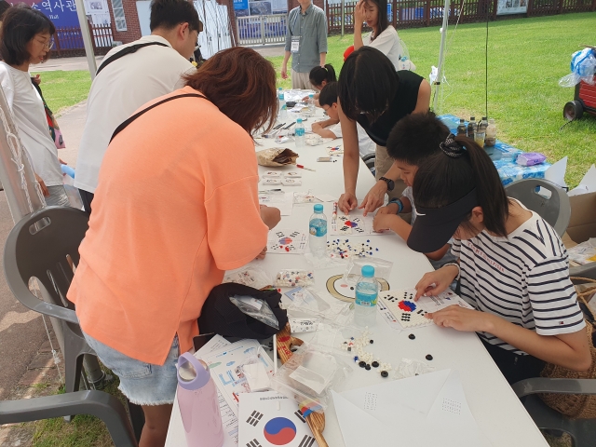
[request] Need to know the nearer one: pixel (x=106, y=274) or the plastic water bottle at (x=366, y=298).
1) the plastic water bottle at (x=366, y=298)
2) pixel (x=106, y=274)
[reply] 2)
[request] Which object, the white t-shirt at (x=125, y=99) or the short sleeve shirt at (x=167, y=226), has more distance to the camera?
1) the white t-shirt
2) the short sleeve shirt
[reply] 1)
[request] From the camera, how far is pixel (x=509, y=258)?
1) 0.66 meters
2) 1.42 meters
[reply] 2)
